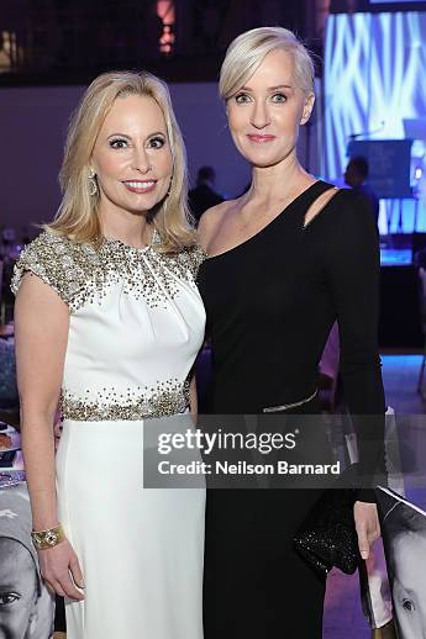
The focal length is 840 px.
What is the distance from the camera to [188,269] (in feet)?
6.29

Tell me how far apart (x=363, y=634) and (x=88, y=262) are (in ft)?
6.52

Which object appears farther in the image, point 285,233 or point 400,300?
point 400,300

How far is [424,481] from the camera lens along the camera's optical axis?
4.52m

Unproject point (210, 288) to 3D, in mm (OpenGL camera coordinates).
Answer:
(-6, 71, -1878)

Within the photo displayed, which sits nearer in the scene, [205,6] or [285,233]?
[285,233]

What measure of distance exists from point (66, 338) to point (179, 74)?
8.79 metres

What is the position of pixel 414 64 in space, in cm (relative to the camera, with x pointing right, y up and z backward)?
(232, 294, -969)

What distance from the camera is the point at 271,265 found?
1797 mm

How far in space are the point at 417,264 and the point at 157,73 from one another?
4.28 m

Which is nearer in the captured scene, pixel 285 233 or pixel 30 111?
pixel 285 233

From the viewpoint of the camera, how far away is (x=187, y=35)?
11.2 meters

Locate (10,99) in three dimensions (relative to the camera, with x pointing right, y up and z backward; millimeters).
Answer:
(-2577, 2805, -10626)

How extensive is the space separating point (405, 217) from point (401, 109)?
1.36 m

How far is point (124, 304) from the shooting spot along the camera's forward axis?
68.8 inches

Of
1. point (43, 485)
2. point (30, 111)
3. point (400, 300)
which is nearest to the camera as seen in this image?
point (43, 485)

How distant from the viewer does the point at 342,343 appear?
175 cm

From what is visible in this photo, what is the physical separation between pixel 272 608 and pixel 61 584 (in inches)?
19.4

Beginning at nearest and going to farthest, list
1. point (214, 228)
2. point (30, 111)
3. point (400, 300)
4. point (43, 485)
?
point (43, 485), point (214, 228), point (400, 300), point (30, 111)

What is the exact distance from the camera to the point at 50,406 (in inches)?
66.3

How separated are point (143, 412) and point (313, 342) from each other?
0.40 metres

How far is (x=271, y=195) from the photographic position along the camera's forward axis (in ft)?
6.29

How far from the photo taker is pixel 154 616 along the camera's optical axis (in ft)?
5.80
